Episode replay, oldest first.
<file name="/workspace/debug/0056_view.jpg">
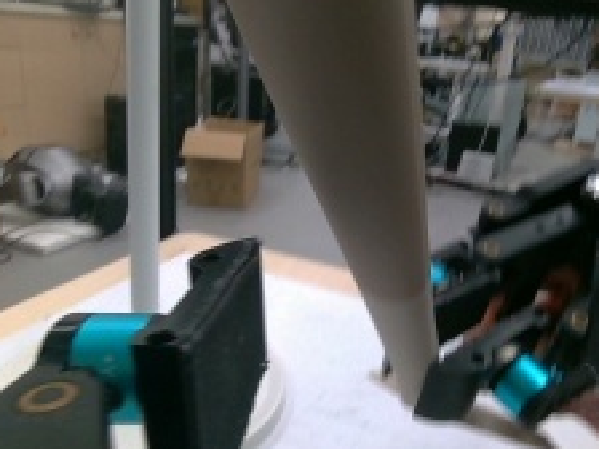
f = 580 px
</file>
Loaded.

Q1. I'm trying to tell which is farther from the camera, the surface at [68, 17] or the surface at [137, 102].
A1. the surface at [68, 17]

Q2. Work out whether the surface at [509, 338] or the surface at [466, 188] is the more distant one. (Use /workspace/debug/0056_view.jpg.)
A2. the surface at [466, 188]

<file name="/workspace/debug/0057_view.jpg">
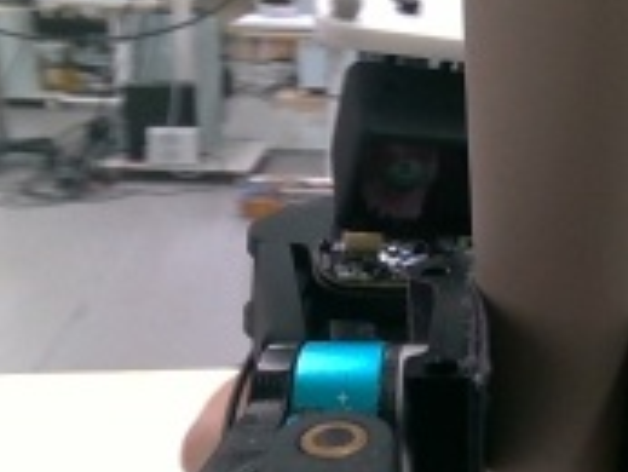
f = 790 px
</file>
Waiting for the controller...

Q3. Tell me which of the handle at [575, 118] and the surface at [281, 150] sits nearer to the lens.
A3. the handle at [575, 118]

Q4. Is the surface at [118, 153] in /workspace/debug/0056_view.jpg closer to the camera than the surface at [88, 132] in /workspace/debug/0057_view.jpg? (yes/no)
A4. yes

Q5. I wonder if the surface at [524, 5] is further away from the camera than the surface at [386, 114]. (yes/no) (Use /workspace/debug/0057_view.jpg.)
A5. no

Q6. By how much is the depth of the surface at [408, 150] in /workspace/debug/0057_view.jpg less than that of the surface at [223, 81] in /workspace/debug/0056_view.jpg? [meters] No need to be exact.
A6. 3.5 m

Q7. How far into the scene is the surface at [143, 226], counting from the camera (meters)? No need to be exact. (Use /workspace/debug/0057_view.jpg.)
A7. ~2.9 m

